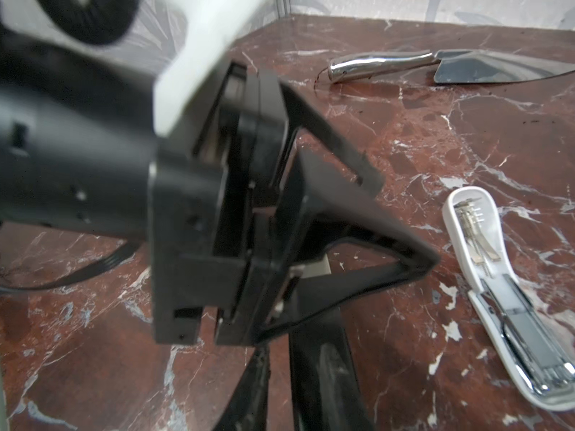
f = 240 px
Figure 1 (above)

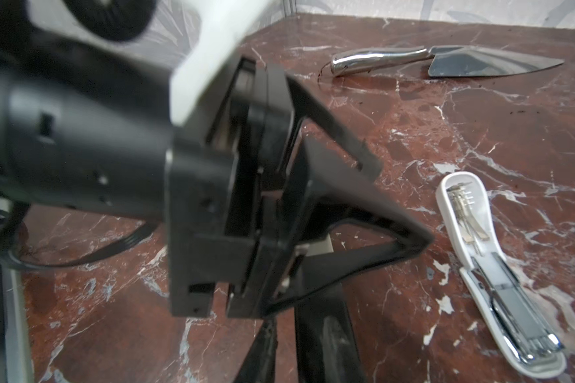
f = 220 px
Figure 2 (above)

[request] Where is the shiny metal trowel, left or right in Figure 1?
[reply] right
